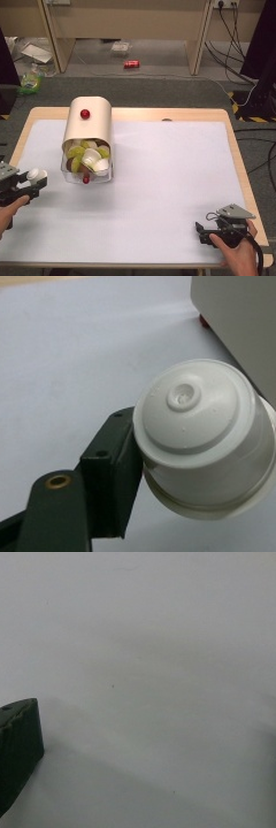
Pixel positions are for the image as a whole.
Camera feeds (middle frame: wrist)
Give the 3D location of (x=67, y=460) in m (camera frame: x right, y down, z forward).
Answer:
(-0.044, 0.030, 0.198)

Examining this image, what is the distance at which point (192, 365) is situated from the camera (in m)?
0.085

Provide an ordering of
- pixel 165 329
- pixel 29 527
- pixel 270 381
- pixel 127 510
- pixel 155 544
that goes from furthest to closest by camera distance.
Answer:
pixel 165 329, pixel 270 381, pixel 155 544, pixel 127 510, pixel 29 527

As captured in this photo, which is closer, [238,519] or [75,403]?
[238,519]

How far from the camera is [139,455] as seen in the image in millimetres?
94

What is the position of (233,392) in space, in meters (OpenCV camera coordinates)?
(0.026, -0.006, 0.075)

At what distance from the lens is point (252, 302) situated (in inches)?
6.98

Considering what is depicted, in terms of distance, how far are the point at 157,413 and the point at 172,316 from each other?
0.776ft

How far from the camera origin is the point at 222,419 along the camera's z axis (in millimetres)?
72

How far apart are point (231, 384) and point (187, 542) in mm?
114

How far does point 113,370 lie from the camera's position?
0.813ft

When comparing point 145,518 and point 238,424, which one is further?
point 145,518

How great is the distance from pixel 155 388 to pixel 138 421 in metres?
0.011

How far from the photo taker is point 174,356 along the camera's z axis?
254mm

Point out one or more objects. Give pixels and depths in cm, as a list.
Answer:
- little white cup (208, 438): 7.2 cm

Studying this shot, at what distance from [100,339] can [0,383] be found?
0.090m

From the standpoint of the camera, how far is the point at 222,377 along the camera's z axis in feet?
0.259

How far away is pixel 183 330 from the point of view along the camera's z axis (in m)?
0.278
